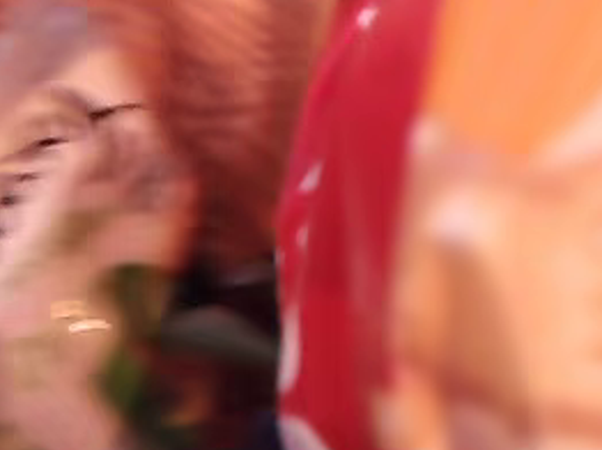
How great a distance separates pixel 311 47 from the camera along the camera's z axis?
0.203m

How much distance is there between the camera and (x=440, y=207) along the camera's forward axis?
6.3 centimetres

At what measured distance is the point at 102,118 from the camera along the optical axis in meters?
0.202

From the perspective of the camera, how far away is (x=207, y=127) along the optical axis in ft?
0.759

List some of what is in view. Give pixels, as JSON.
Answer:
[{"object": "red bag", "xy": [348, 327]}]

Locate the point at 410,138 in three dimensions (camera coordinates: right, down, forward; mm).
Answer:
(7, -5, 66)

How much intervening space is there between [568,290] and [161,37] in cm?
17.3

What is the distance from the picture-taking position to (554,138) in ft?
0.196

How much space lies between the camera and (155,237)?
8.07 inches

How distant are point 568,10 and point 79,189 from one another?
14.6 centimetres

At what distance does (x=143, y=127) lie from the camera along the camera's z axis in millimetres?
211

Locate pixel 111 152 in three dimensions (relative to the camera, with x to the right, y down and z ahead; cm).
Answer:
(-3.6, -1.4, 20.2)

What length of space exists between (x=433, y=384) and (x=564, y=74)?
0.020 meters

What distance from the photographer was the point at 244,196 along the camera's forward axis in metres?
0.235

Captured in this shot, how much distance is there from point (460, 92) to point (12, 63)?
0.468 feet
